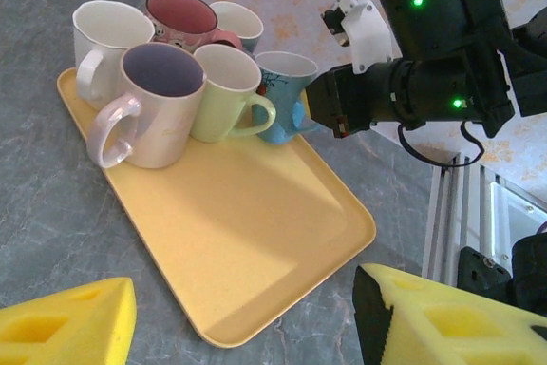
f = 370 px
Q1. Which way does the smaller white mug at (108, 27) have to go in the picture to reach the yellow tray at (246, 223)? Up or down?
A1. Down.

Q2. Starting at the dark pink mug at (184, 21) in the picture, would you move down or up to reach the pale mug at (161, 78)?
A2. Down.

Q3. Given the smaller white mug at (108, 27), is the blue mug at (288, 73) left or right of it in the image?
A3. Right.

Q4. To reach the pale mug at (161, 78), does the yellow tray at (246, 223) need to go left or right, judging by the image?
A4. Left.

